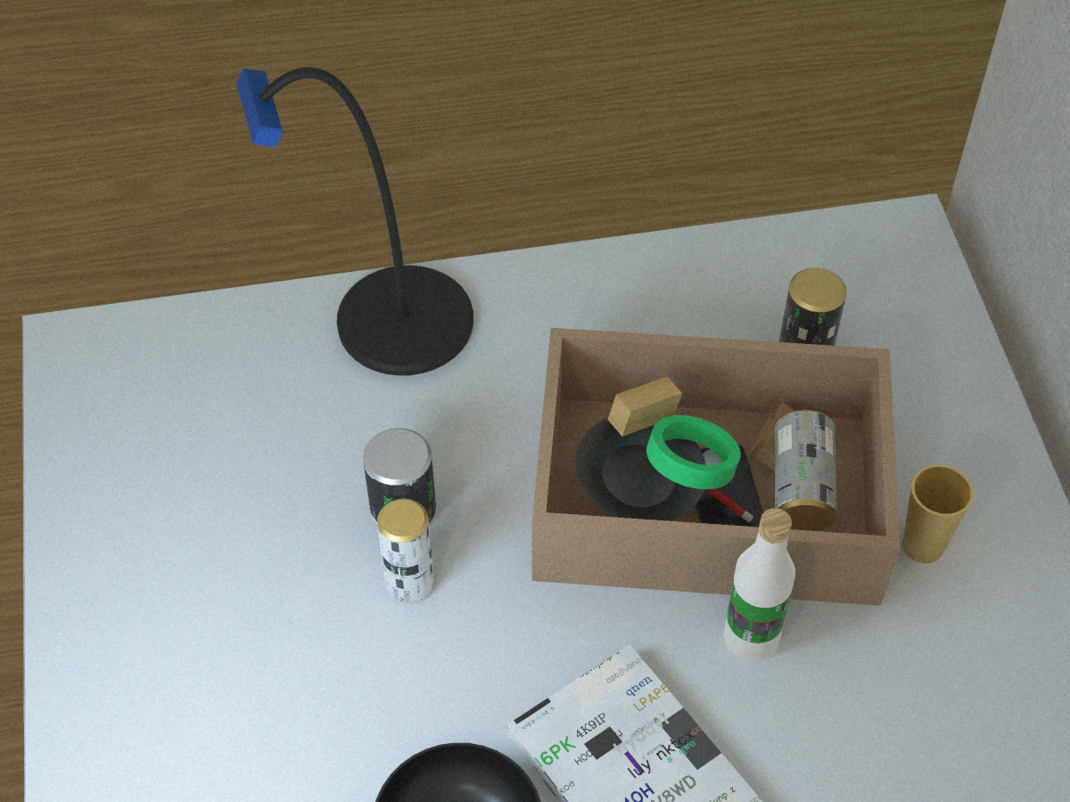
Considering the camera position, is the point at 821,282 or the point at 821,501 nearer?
the point at 821,501

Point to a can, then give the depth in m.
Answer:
(406, 550), 1.782 m

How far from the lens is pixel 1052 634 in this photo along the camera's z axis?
1.85 m

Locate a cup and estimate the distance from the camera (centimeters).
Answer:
[941,500], 188.3 centimeters

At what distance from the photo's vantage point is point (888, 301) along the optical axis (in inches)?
83.62

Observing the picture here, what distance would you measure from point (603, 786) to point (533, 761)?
76 millimetres

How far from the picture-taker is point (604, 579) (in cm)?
187.6

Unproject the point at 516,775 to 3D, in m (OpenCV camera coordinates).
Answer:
(-0.018, 0.373, 1.718)

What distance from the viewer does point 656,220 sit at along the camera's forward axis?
329.8cm

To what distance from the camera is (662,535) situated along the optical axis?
179.3cm

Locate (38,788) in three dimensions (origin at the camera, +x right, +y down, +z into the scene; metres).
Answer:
(-0.503, 0.392, 1.749)

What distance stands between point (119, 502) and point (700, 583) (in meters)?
0.66

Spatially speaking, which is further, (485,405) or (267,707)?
(485,405)

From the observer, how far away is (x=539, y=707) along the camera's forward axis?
1776 millimetres

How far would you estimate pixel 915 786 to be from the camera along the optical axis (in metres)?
1.75

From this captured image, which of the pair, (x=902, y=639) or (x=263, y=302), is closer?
(x=902, y=639)

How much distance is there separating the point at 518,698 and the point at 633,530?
0.703ft

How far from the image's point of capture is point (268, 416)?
2021 millimetres

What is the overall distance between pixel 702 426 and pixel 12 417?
158.2cm
